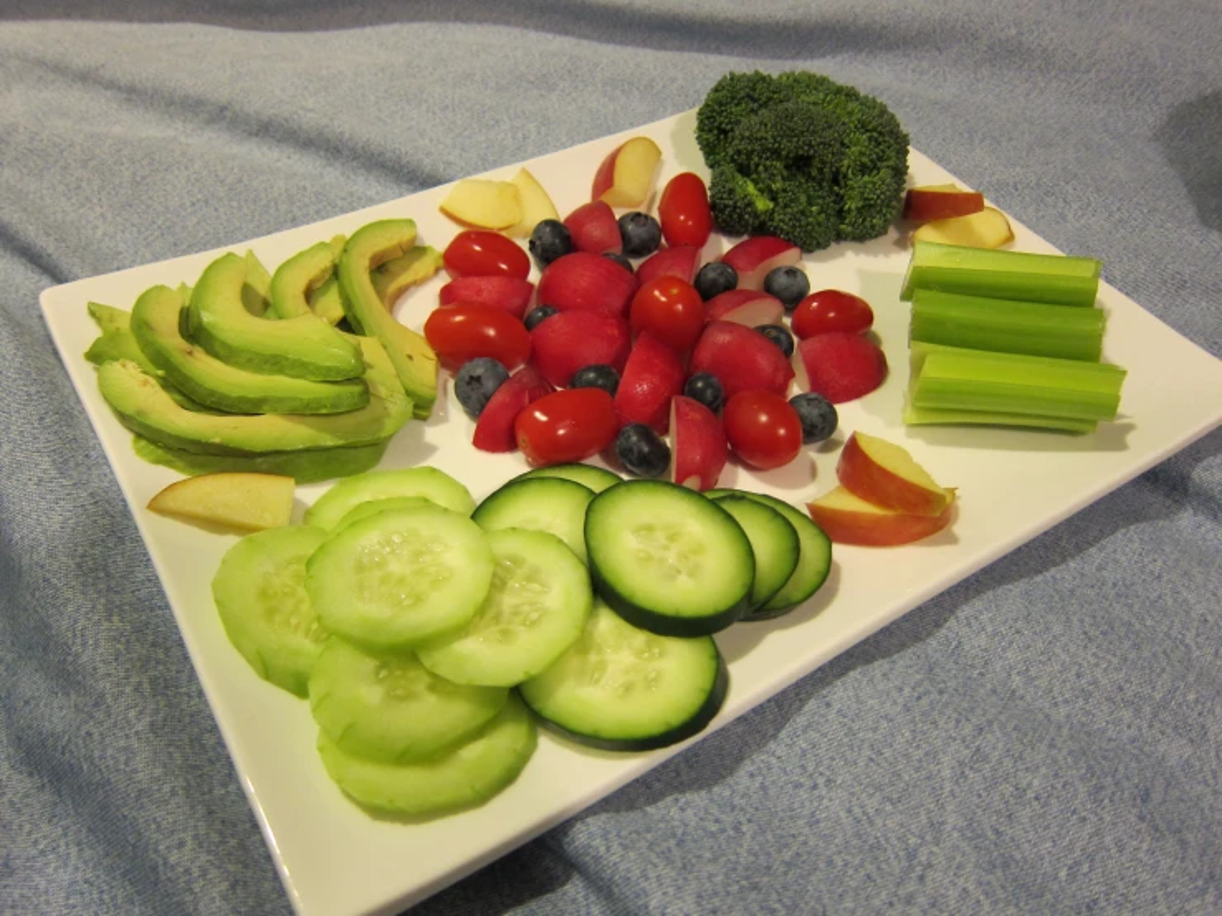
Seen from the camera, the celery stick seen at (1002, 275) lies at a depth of 17.4 in.
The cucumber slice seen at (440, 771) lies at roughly 12.5 in from the camera.
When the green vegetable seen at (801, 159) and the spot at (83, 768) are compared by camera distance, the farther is the green vegetable seen at (801, 159).
